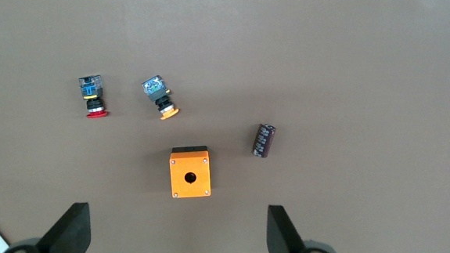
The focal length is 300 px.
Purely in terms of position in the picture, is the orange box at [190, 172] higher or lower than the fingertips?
higher

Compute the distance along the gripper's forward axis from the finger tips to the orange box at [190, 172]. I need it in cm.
39.7 cm

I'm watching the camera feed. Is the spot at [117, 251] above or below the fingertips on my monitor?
below

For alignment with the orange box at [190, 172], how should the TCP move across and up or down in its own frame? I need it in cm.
0.6 cm to the left; 12.0 cm down

